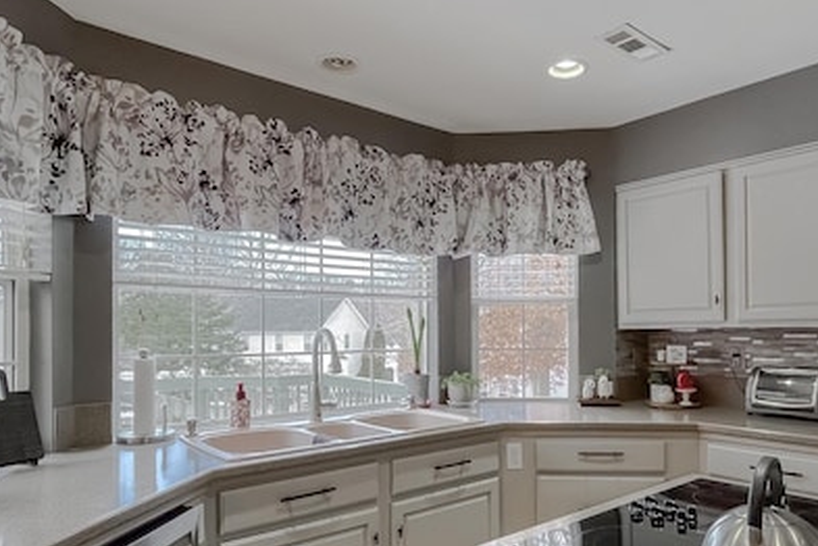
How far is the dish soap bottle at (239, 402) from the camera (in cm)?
238.5
